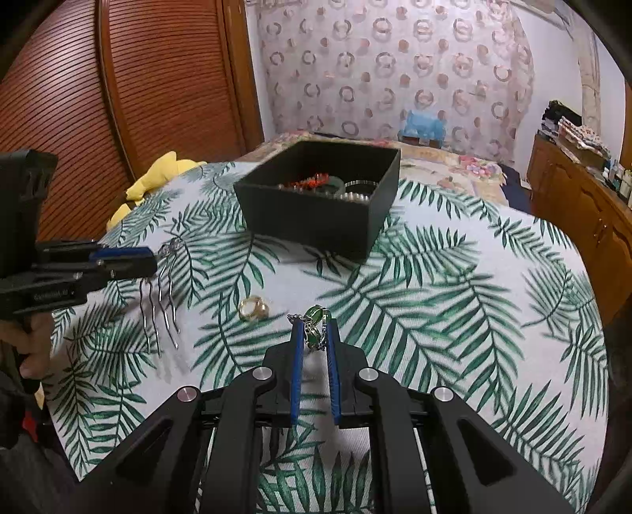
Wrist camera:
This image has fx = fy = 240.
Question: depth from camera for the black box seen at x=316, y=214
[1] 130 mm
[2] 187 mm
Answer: 2

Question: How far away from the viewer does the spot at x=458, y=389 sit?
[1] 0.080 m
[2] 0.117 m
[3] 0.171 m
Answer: 2

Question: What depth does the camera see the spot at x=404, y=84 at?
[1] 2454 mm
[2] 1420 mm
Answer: 2

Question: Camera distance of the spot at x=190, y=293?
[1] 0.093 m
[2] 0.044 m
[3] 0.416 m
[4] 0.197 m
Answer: 4

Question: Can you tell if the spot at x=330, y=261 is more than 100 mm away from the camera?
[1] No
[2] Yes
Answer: 2

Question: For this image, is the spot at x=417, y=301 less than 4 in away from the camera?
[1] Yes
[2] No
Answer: 2

